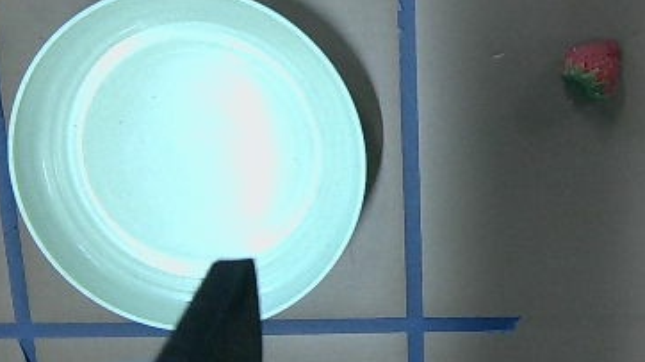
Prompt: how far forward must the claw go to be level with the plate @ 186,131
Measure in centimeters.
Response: 30

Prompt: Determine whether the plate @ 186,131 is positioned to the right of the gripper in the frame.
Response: No.

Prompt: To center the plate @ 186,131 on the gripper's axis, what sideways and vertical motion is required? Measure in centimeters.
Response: left by 17 / down by 6

